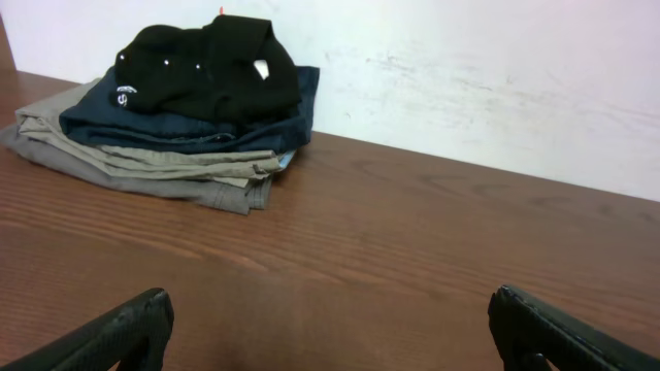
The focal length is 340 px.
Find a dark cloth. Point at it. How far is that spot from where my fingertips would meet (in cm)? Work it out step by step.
Where the fingertips would meet: pixel (329, 304), depth ≈ 9.5 cm
Dark cloth: pixel (189, 70), depth ≈ 40.0 cm
Forward = object depth − fingertip depth = 40.0 − 9.5 = 30.5 cm
Right of the fingertips ≈ -17.2 cm
Down from the fingertips ≈ -17.3 cm
Total distance = √(forward² + right² + down²) = √(30.5² + (-17.2)² + (-17.3)²) = 39.1 cm
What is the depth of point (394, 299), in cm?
31.5
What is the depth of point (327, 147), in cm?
55.7
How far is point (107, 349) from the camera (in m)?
0.07
